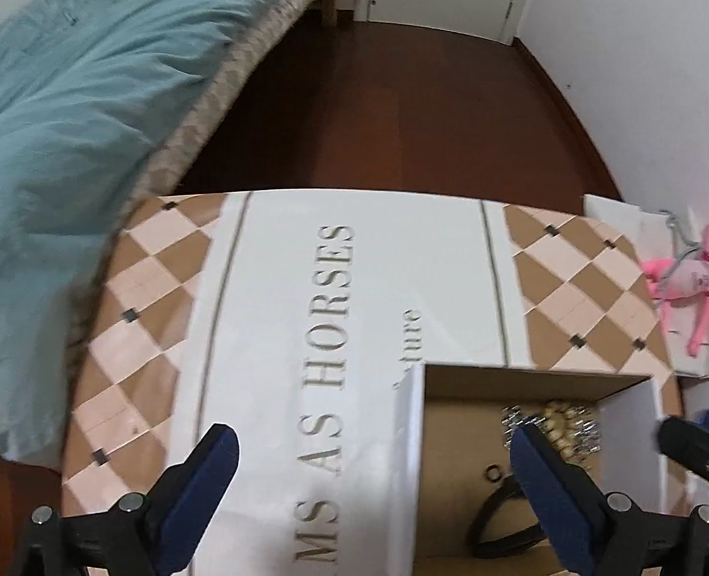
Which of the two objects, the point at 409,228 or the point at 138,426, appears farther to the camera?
the point at 409,228

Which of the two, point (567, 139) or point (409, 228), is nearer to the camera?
point (409, 228)

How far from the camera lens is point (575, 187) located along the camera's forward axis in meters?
1.06

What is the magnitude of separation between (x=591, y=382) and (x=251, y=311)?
0.25 metres

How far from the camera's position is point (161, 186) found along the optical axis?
0.38 m

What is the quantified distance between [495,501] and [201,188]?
1.02m

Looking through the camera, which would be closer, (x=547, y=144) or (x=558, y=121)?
(x=547, y=144)

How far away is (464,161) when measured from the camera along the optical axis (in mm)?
1056

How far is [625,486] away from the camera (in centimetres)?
17.7

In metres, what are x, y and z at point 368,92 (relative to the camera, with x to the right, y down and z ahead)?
(0.044, -0.756, 1.235)

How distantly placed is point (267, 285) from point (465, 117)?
121.2cm

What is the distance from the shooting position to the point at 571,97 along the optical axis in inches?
47.27

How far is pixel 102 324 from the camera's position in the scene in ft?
0.85

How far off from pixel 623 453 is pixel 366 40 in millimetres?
1951

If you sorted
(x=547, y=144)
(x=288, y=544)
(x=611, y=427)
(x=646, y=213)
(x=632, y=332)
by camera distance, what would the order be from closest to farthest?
(x=288, y=544) < (x=611, y=427) < (x=632, y=332) < (x=646, y=213) < (x=547, y=144)

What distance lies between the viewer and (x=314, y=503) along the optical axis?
20.5cm

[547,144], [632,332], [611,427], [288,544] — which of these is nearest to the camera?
[288,544]

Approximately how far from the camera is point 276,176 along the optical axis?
0.98 meters

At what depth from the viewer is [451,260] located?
304 millimetres

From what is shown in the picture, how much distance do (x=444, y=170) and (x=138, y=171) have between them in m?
0.88

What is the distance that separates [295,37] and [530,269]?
1856mm

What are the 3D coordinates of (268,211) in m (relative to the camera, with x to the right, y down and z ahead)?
(-0.080, -0.072, 0.323)

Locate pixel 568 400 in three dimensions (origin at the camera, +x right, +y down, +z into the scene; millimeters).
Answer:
(165, 83, 231)
